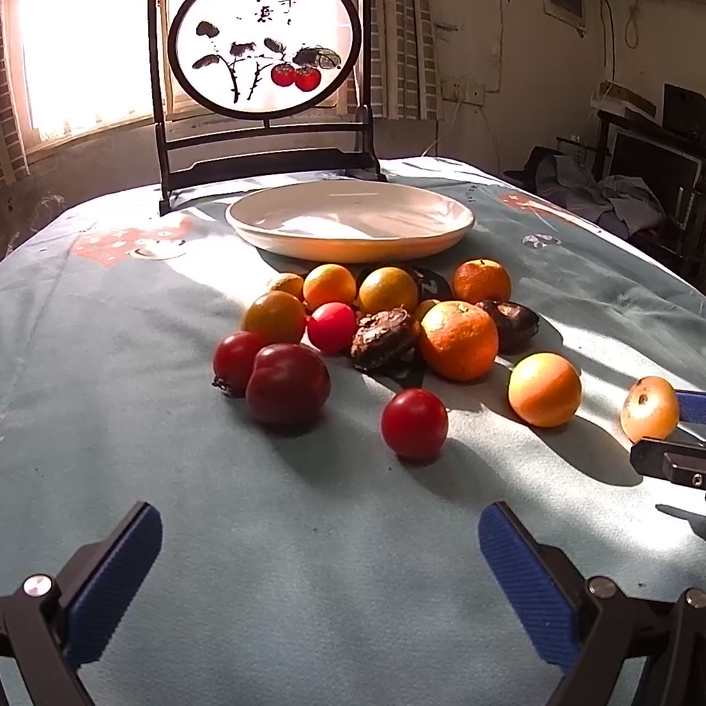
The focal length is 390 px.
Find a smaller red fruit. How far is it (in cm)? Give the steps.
Location: (335, 322)
Endpoints: (332, 302), (332, 353)
Apparent size = 353 - 302 = 51 px
Real size ≈ 3.0 cm
Depth = focal length * real size / apparent size = 390 * 3.0 / 51 = 22.9 cm
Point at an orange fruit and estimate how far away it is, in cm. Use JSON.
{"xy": [459, 342], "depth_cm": 19.3}
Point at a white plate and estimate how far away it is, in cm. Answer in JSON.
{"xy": [331, 221], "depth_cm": 40.9}
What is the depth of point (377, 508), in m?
0.15
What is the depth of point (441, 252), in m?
0.35
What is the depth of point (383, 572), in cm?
13.0
